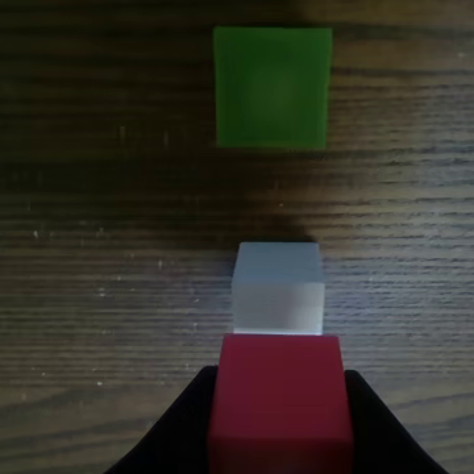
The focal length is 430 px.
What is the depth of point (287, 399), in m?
0.074
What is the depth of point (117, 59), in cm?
11.8
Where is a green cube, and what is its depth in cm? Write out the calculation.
Pixel: (273, 59)
Edge pixels: (272, 28), (272, 146)
Span in the image = 146 - 28 = 118 px
True span ≈ 2.5 cm
Depth = focal length * true span / span in the image = 430 * 2.5 / 118 = 9.1 cm
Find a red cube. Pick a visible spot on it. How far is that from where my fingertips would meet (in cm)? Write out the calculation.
Where the fingertips would meet: pixel (274, 396), depth ≈ 9.6 cm
Red cube: pixel (281, 432), depth ≈ 6.8 cm
Forward = object depth - fingertip depth = 6.8 - 9.6 = -2.8 cm
Right of the fingertips ≈ 0.1 cm
Down from the fingertips ≈ -0.4 cm
Straight-line distance = sqrt(forward^2 + right^2 + down^2) = sqrt((-2.8)^2 + 0.1^2 + (-0.4)^2) = 2.8 cm
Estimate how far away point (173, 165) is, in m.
0.130
